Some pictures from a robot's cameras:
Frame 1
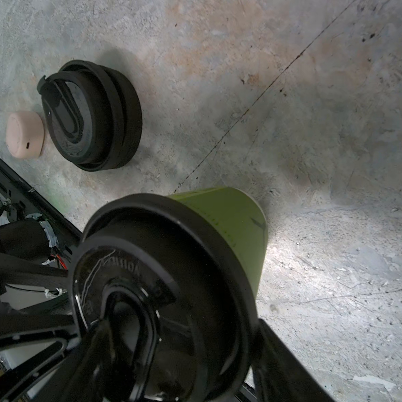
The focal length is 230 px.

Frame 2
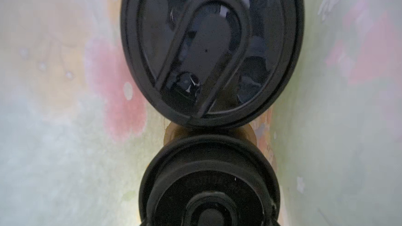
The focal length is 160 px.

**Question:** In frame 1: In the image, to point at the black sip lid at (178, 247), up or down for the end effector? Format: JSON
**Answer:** {"result": "up"}

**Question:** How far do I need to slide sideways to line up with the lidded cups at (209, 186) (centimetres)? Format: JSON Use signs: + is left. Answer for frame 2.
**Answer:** {"left_cm": -0.1}

